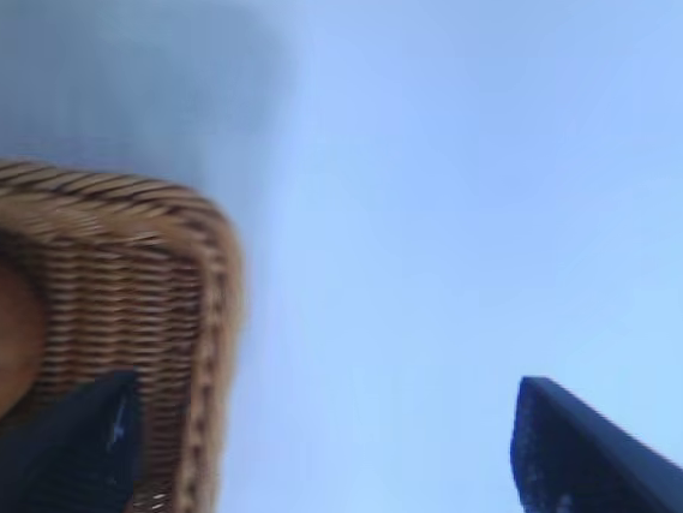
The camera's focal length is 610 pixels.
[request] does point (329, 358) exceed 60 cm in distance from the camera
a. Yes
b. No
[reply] b. No
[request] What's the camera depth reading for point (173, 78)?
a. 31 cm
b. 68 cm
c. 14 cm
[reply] a. 31 cm
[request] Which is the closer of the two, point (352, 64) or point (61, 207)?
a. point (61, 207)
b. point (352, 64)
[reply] a. point (61, 207)
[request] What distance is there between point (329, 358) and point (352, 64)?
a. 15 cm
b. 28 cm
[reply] a. 15 cm
